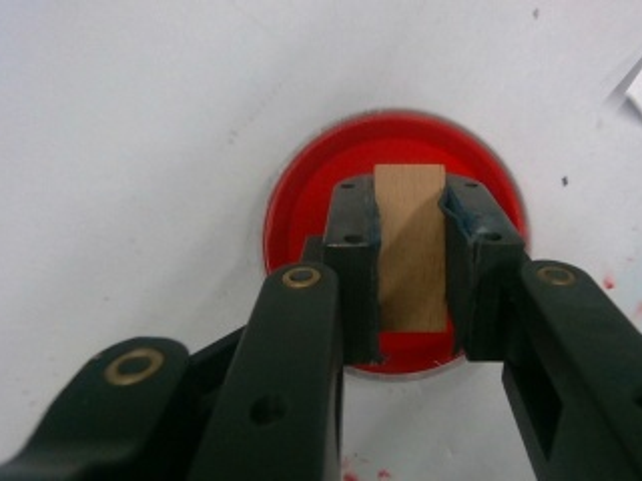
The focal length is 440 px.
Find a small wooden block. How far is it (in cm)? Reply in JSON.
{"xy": [408, 185], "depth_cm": 9.9}
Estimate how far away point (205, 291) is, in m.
0.141
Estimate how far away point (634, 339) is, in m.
0.062
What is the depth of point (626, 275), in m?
0.138
